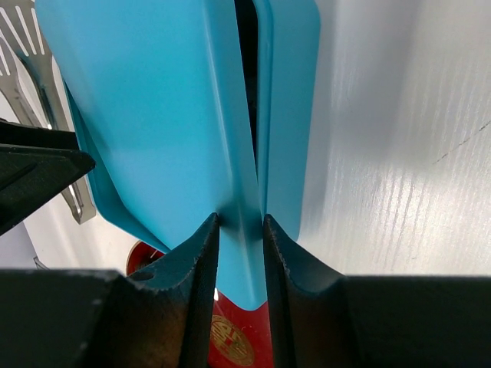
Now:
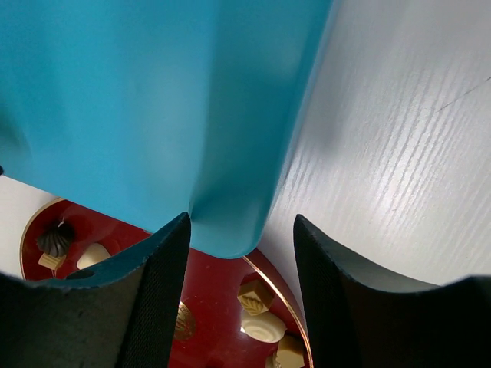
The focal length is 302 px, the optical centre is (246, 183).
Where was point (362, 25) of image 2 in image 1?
[347, 93]
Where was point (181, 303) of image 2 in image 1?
[238, 329]
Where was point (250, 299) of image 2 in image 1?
hidden
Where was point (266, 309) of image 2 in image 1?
hidden
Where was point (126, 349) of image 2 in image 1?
on the gripper
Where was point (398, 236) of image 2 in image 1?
hidden
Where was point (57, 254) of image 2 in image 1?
hidden
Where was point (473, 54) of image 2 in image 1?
[457, 108]
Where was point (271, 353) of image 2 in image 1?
out of view
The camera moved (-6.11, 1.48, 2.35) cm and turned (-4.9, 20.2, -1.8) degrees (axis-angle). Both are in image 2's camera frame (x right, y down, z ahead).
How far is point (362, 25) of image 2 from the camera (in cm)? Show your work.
Same point in image 1: (347, 93)
Lens distortion: small
Without the rotation = (347, 93) rotated by (4.9, -20.2, 1.8) degrees = (241, 71)
Shift in x = 241 - 362 = -121 px
Pixels from centre = 241 - 246 = -5 px
Depth = (focal length * move right - pixels from centre * move ahead) / shift = (302 * (-6.11) - (-5) * 2.35) / (-121) = (-1845.22 - (-11.75)) / (-121) = -1833.47 / (-121) = 15.2 cm
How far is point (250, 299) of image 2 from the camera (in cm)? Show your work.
Same point in image 1: hidden, so can't triangulate
Depth by eye: about 24.0 cm
